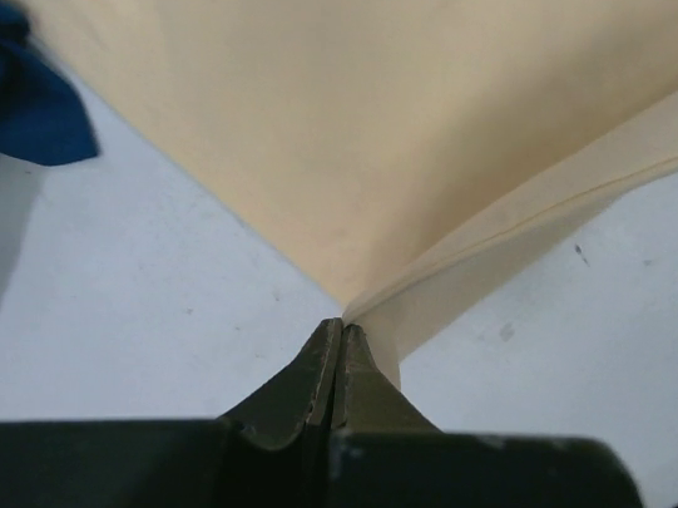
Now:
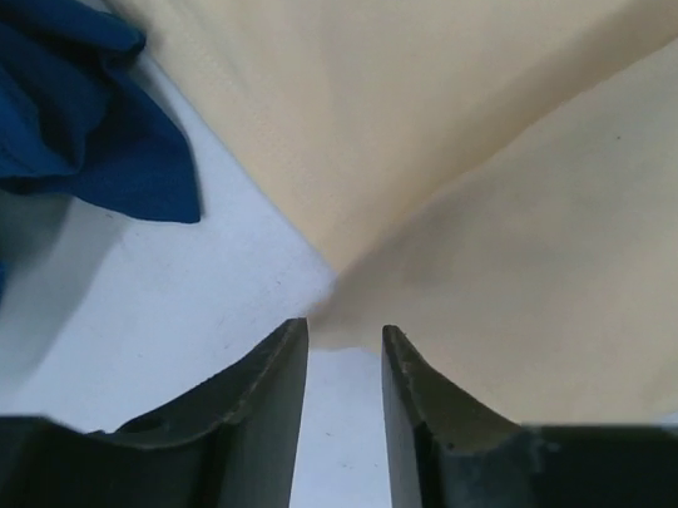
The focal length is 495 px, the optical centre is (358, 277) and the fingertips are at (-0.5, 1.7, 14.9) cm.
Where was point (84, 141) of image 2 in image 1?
out of view
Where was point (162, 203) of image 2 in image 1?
[64, 146]
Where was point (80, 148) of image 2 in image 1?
out of view
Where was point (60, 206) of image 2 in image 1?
out of view
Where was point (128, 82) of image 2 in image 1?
[20, 50]
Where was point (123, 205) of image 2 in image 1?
[34, 154]
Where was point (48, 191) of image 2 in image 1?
out of view
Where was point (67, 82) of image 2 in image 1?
out of view
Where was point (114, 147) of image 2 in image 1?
[17, 102]
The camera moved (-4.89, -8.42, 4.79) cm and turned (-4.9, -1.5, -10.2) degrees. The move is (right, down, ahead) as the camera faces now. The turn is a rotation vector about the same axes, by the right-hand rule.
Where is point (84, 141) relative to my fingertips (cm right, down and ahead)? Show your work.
In image 1: out of view, so can't triangulate
Depth ≈ 17.0 cm
Right of the camera ≈ -9.5 cm
Down from the camera ≈ -4.8 cm
From the fingertips = (right, down, depth) − fingertips = (-9.5, -4.8, 17.0) − (-0.5, 1.7, 14.9) = (-9.0, -6.5, 2.1) cm
Between the fingers? no
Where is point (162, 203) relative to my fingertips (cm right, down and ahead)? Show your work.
In image 1: (64, 146)
Lens distortion: small
Corrected for the turn = (64, 146) rotated by (4.9, 1.5, 10.2) degrees = (104, 52)
Parallax in y = 52 − 203 = -151 px
Pixels from centre = 52 − 277 = -225 px
Depth = (focal length × move down − pixels from centre × move ahead) / parallax = (495 × (-8.42) − (-225) × 4.79) / (-151) = (-4167.9 − (-1077.75)) / (-151) = -3090.15 / (-151) = 20.5 cm
Right of the camera = (x − centre x) × depth / focal length = (162 − 358) × 20.5 / 495 = -8.1 cm
Down from the camera = (y − centre y) × depth / focal length = (203 − 277) × 20.5 / 495 = -3.1 cm
From the fingertips = (right, down, depth) − fingertips = (-8.1, -3.1, 20.5) − (-0.5, 1.7, 14.9) = (-7.6, -4.8, 5.6) cm
Between the fingers? no
